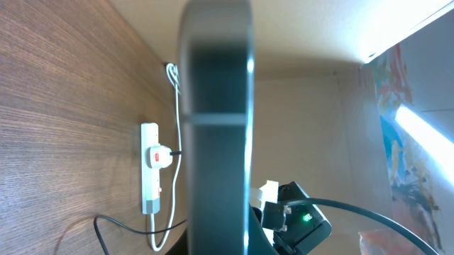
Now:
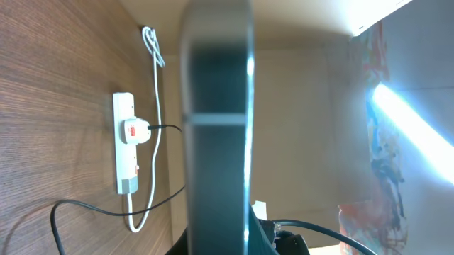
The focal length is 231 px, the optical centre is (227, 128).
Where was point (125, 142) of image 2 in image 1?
[150, 167]
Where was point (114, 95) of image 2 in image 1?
[142, 125]
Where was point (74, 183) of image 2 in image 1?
[108, 202]
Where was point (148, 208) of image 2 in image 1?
[169, 228]
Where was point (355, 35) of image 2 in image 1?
[365, 62]
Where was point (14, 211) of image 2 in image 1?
[66, 223]
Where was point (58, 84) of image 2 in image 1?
[100, 120]
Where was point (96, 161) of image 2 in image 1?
[125, 183]
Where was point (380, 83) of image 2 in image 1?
[401, 105]
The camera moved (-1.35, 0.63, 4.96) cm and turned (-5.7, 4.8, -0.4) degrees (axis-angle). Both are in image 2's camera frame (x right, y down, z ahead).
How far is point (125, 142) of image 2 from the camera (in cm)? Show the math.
Match in image 1: (150, 167)
Lens distortion: small
With the camera's turn undone = (150, 167) rotated by (5.7, -4.8, 0.4) degrees = (129, 144)
Shift in x = 129 - 125 = 4 px, too small to triangulate
Depth ~ 44.2 cm
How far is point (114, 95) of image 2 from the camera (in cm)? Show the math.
Match in image 1: (142, 125)
Lens distortion: small
With the camera's turn undone = (142, 125) rotated by (5.7, -4.8, 0.4) degrees = (119, 101)
Shift in y = 101 - 95 = 6 px, too small to triangulate
Depth ~ 44.8 cm
